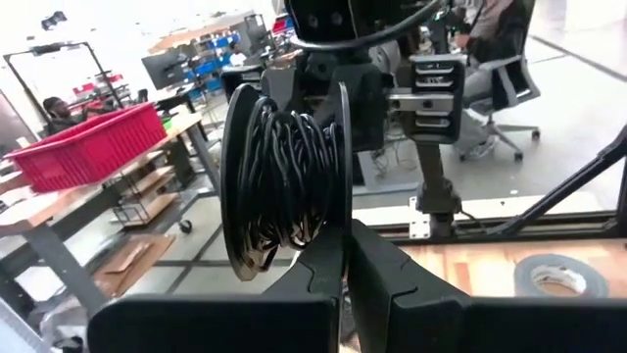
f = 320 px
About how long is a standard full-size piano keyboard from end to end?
A standard 88-key piano keyboard is about 1.2 metres long.

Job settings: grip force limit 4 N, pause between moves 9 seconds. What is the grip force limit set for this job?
4 N

How far away does the point at (411, 286) sit from the point where this was shot? Round it.
In this image, the depth of the point at (411, 286) is roughly 6 centimeters.

Give me the depth of the point at (38, 152). Round it.
Looking through the camera, the point at (38, 152) is about 131 centimeters away.

Can you tell me whether the point at (421, 112) or the small round black spool at (285, 176) is closer to the camera?
Of the small round black spool at (285, 176) and the point at (421, 112), the one nearer the lens is the small round black spool at (285, 176).

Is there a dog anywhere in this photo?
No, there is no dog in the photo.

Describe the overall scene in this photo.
A black gripper is in the foreground of a bright workshop or lab, with a reel of dark cable at its fingers. Behind it are workbenches, storage bins, office chairs and a few people. The camera view is tilted, so the benches on the left appear slanted.

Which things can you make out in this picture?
There is a black gripper, a reel of dark cable, a roll of grey tape, a red-pink basket, workbenches, blue bins, an office chair and people in the background.

